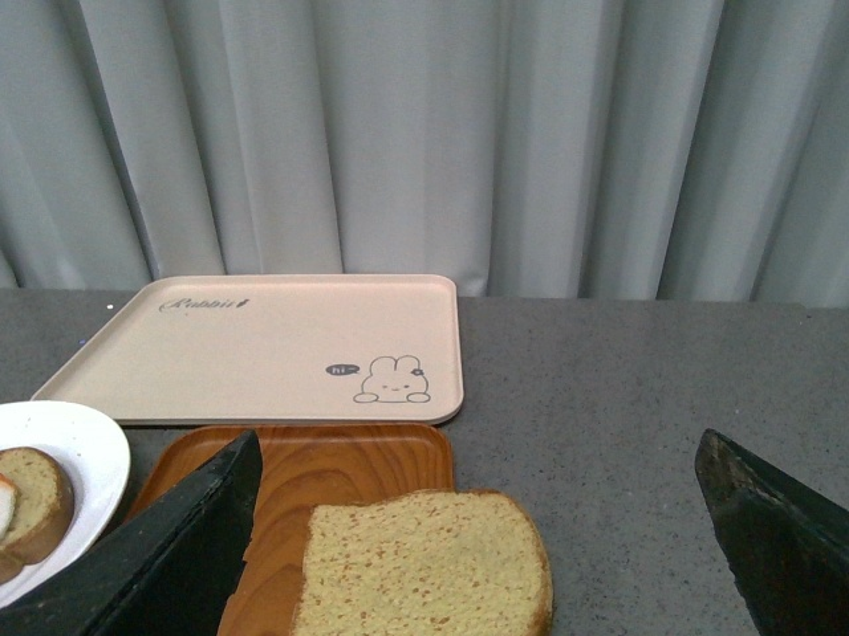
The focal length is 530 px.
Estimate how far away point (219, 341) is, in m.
0.556
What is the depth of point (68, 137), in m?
0.559
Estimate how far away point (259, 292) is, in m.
0.643
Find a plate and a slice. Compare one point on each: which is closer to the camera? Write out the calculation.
Plate: pixel (84, 440), depth ≈ 39.5 cm
Slice: pixel (426, 562), depth ≈ 30.2 cm
Compare the depths: 30.2 < 39.5
Closer to the camera: slice
